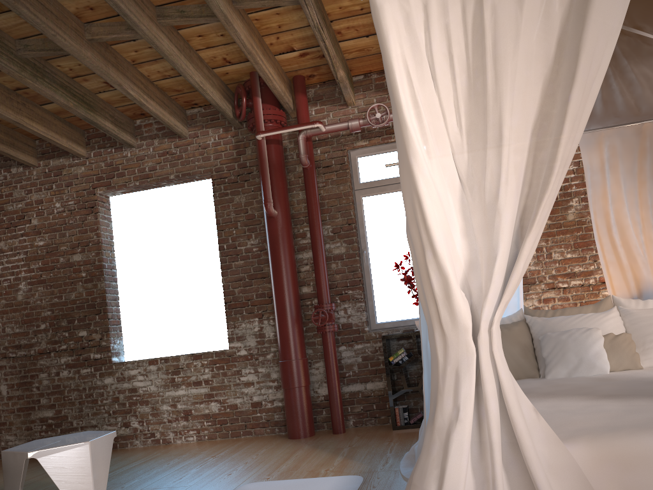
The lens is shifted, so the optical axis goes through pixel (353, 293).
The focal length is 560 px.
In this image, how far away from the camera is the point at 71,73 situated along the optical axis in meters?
4.86

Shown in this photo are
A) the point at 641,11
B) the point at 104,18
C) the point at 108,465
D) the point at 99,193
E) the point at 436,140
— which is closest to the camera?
the point at 436,140

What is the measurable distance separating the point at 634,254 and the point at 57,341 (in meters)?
5.52

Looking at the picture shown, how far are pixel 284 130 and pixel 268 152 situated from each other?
0.36 m

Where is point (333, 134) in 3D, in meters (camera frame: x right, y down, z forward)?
(-0.21, -1.55, 5.50)

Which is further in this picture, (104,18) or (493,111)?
(104,18)

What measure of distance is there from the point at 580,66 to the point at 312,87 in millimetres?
4235

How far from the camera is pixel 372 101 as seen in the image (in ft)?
17.9

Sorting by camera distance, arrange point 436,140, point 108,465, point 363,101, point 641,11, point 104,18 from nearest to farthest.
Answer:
point 436,140 < point 641,11 < point 108,465 < point 104,18 < point 363,101

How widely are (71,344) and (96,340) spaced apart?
0.95 feet

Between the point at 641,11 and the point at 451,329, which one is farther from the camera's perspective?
the point at 641,11

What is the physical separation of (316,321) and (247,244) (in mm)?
1160

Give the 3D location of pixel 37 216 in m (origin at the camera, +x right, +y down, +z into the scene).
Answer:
(-3.41, -0.83, 6.06)

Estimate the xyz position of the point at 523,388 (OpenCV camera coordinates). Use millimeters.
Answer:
(950, 529, 3148)

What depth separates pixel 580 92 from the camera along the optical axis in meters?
1.71

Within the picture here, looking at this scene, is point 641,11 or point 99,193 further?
point 99,193

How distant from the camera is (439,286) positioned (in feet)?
5.82

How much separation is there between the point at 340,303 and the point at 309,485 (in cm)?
224

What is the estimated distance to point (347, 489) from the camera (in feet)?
10.8

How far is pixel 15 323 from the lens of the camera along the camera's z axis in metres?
6.06

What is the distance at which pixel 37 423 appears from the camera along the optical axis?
5964 mm

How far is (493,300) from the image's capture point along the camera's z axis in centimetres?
176

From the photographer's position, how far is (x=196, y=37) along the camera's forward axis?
4.56 metres
